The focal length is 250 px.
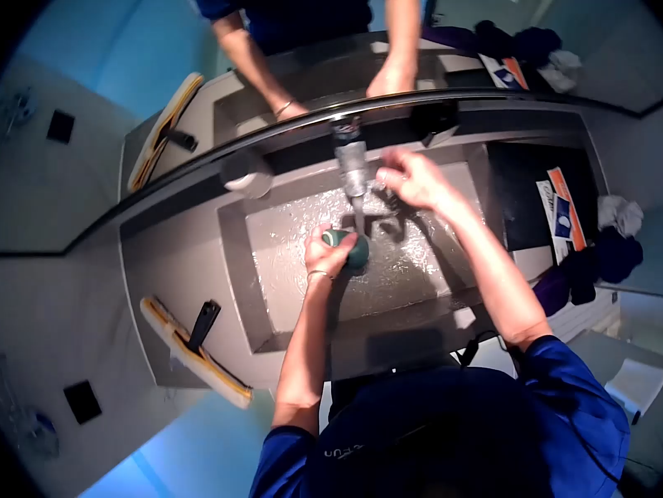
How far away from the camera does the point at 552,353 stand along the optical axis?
0.596 feet

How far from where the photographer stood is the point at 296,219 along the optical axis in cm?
62.1

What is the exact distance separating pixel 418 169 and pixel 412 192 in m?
0.033

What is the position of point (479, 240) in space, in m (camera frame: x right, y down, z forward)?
(0.187, -0.011, 0.282)

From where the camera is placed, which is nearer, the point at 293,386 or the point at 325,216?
the point at 293,386

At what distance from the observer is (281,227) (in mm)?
625

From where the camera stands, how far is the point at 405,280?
0.585 m

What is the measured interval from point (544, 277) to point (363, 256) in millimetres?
424

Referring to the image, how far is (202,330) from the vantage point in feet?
1.510

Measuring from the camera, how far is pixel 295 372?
344 millimetres

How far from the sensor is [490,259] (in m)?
0.276

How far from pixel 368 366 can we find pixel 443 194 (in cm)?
35.2

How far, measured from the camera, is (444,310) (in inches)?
22.32

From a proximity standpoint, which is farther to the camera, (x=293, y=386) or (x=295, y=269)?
(x=295, y=269)

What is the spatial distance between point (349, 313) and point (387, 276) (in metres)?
0.128

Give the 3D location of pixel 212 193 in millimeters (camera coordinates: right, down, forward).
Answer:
(-325, -150, 622)

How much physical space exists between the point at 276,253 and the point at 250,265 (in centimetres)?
7.7

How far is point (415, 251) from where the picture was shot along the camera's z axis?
0.585 meters

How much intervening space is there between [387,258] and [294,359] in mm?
339

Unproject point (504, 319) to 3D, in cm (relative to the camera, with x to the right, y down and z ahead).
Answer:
(23.0, 9.5, 27.2)
